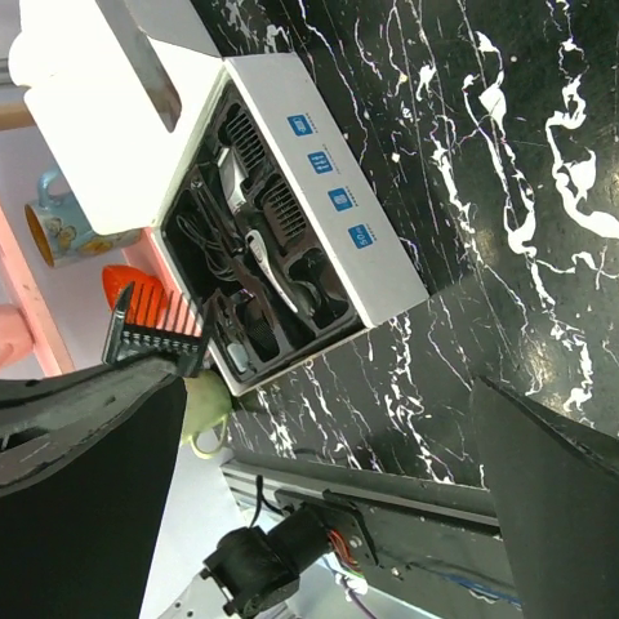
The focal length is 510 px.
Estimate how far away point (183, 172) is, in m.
0.462
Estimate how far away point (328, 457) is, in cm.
57.2
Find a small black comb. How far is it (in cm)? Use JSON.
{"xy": [152, 329], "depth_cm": 25.5}
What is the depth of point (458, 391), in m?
0.374
